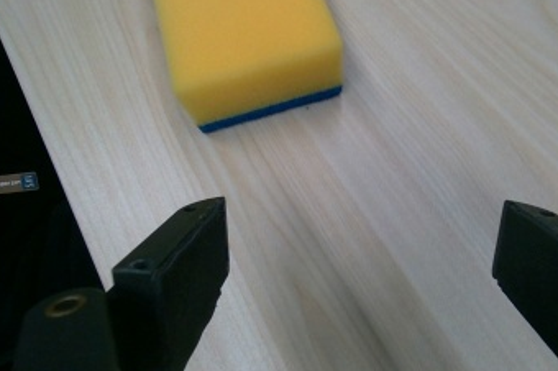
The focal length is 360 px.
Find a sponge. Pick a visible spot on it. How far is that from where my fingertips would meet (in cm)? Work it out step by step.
Where the fingertips would meet: at (354, 211), depth: about 11.2 cm
Sponge: at (245, 50), depth: about 14.1 cm
Forward = object depth - fingertip depth = 14.1 - 11.2 = 2.9 cm
Right of the fingertips: about -4.1 cm
Down from the fingertips: about -6.2 cm
Straight-line distance = sqrt(forward^2 + right^2 + down^2) = sqrt(2.9^2 + (-4.1)^2 + (-6.2)^2) = 8.0 cm
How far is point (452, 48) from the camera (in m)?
0.180
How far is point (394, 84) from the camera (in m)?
0.174
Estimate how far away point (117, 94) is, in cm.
17.6
